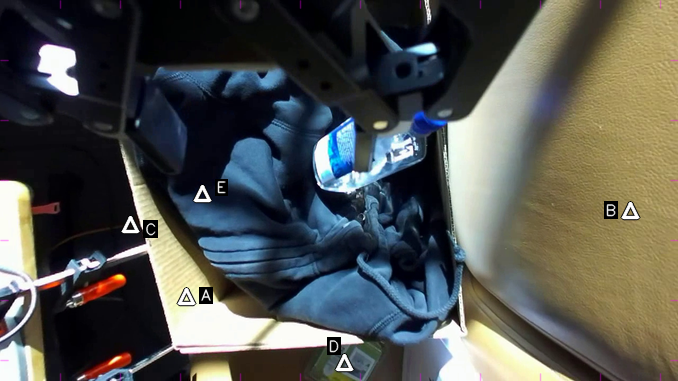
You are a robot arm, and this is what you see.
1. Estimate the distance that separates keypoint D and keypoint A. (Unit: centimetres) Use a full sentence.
Measured point to point, keypoint D and keypoint A are 28.9 centimeters apart.
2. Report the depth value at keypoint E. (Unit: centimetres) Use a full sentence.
The range from the camera to keypoint E is 42.3 centimeters.
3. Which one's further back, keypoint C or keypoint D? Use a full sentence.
Between keypoint D and keypoint C, the one that lies farther from the camera is keypoint C.
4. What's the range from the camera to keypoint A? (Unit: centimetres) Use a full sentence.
Seen from the camera, keypoint A lies at a depth of 46.3 centimeters.
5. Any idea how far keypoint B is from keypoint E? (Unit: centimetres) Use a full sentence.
Keypoint E lies at a distance from keypoint B of about 37.3 centimeters.
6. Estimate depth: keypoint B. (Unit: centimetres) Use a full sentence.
The camera sees keypoint B at a depth of 22.2 centimeters.
